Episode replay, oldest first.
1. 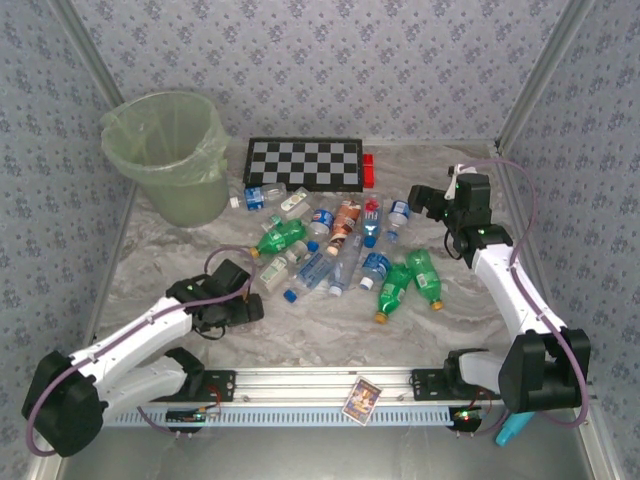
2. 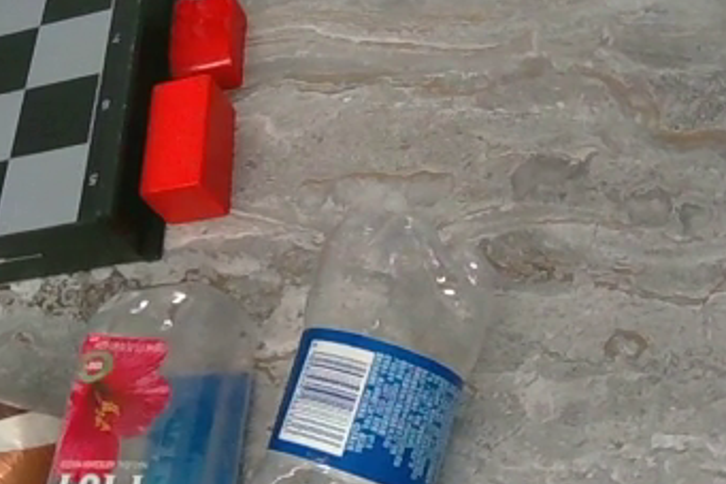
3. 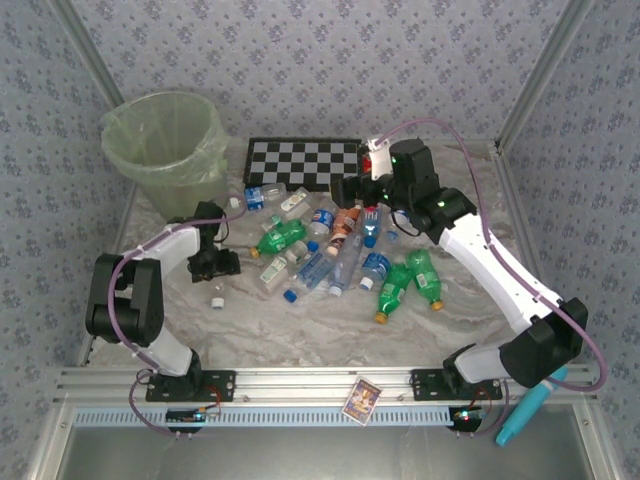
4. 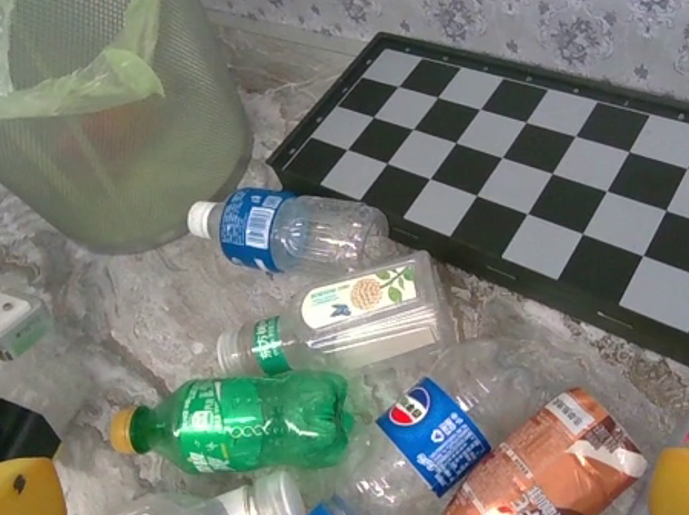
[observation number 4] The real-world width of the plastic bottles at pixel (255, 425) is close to 59 millimeters.
